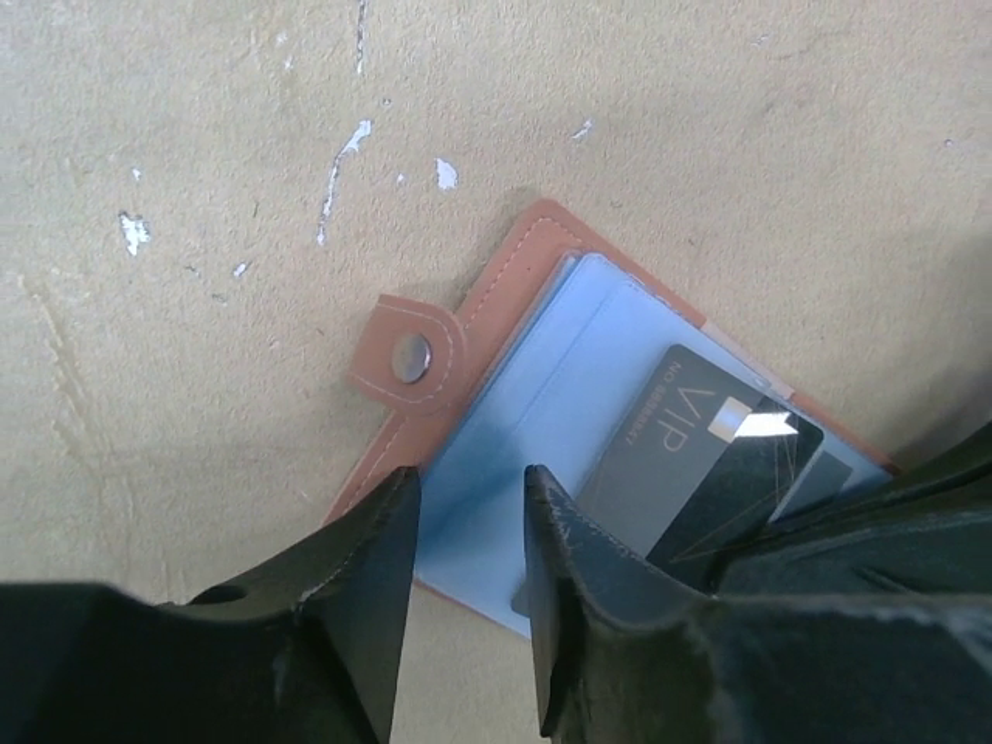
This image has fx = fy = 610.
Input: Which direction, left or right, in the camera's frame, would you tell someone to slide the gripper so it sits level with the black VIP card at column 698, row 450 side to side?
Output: right
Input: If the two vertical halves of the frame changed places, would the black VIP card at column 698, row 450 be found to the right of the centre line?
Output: no
